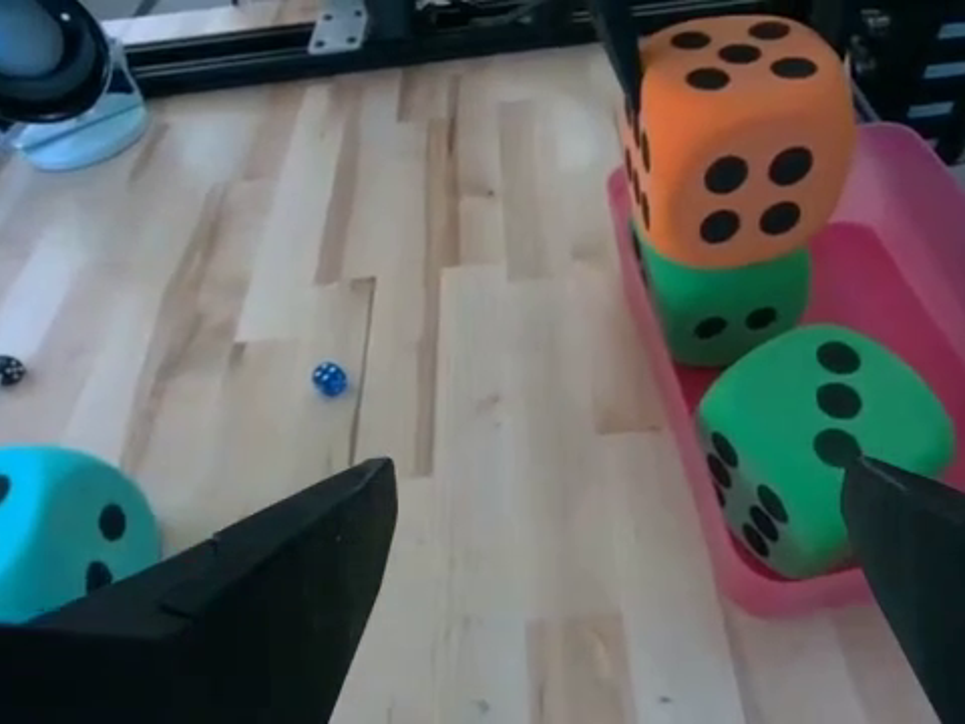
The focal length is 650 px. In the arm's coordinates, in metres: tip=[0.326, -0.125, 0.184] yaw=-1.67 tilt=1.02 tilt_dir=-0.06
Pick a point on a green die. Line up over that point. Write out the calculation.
Green die: at (724, 302)
Where the gripper would land: (621, 713)
Error right in the picture ≈ 0.059 m
Error up in the picture ≈ 0.173 m
Picture right, in the arm's axes = (cos(yaw), sin(yaw)) = (cos(-1.67), sin(-1.67)) = (-0.099, -0.995)
Picture up, in the arm's axes = (-sin(yaw), cos(yaw)) = (0.995, -0.099)
Move = error right * picture right + error up * picture up = 0.059 * (-0.099, -0.995) + 0.173 * (0.995, -0.099) = (0.166, -0.076) m
Goal = tip + move = (0.326, -0.125) + (0.166, -0.076) = (0.492, -0.201) m
Distance to move = sqrt(0.166^2 + (-0.076)^2) = 0.183 m
Lined up before the move (within 0.02 m)? 0.183 >= 0.02, so no
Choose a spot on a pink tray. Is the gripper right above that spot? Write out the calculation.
Pink tray: at (961, 320)
Where the gripper would land: (621, 713)
Error right in the picture ≈ 0.198 m
Error up in the picture ≈ 0.193 m
Picture right, in the arm's axes = (cos(yaw), sin(yaw)) = (cos(-1.67), sin(-1.67)) = (-0.099, -0.995)
Picture up, in the arm's axes = (-sin(yaw), cos(yaw)) = (0.995, -0.099)
Move = error right * picture right + error up * picture up = 0.198 * (-0.099, -0.995) + 0.193 * (0.995, -0.099) = (0.172, -0.216) m
Goal = tip + move = (0.326, -0.125) + (0.172, -0.216) = (0.498, -0.341) m
Distance to move = sqrt(0.172^2 + (-0.216)^2) = 0.276 m
Lined up (within 0.02 m)? 0.276 >= 0.02, so no
